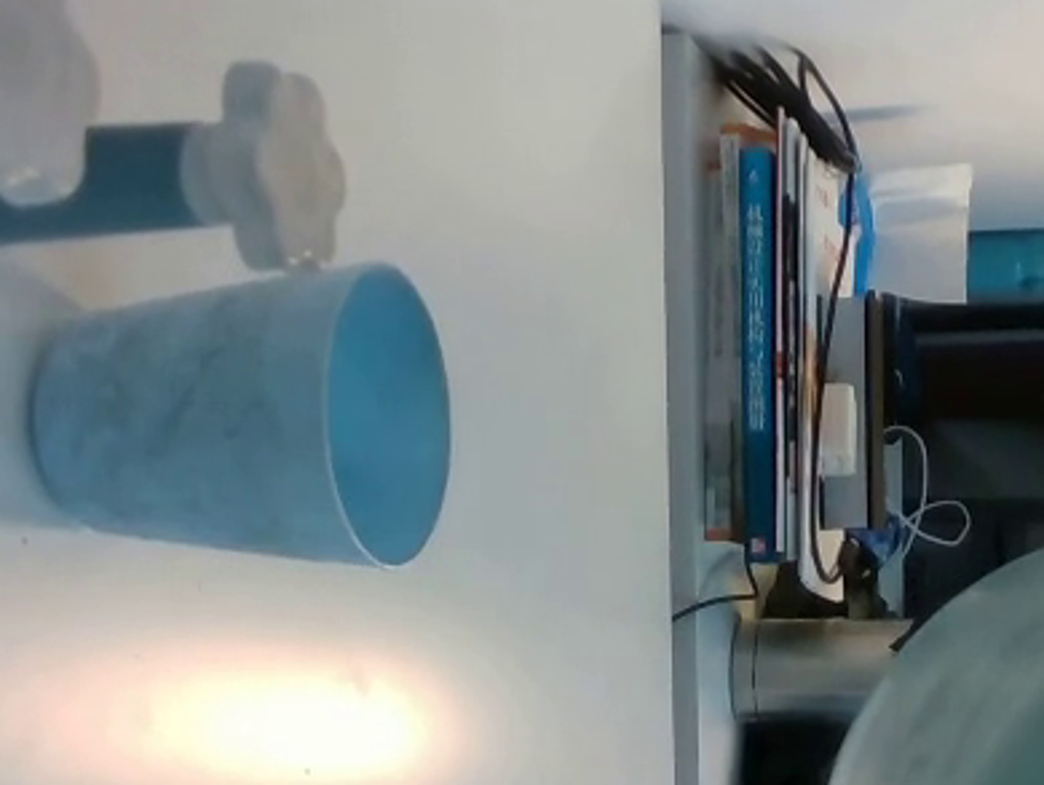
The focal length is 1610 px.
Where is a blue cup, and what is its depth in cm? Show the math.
Location: (269, 416)
Endpoints: (33, 415), (448, 415)
Size in the image = 448 - 33 = 415 px
True size ≈ 11.0 cm
Distance from the camera = focal length · true size / size in the image = 1610 · 11.0 / 415 = 42.7 cm
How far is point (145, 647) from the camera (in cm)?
47.5
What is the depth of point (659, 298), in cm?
106.9
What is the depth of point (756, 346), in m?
1.18
